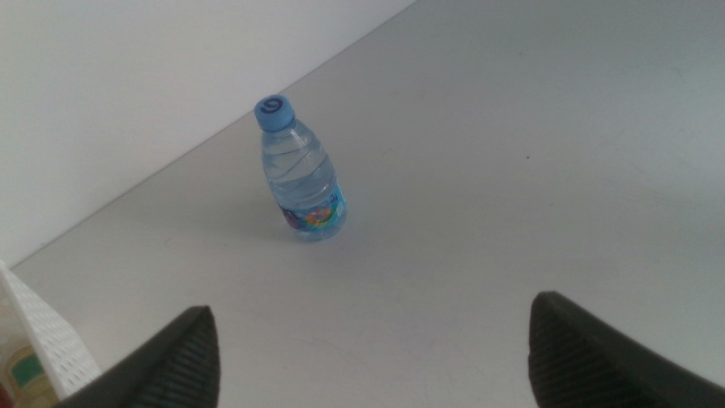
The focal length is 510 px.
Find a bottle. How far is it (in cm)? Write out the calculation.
Location: (301, 170)
Opposite edges: (266, 177), (327, 157)
Span in pixels = sqrt((327 - 266)**2 + (177 - 157)**2) = 64 px
Physical span ~ 6.0 cm
Depth = focal length * physical span / span in pixels = 510 * 6.0 / 64 = 47.8 cm
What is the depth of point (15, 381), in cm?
44.6
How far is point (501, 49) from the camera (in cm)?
68.5
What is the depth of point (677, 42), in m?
0.617
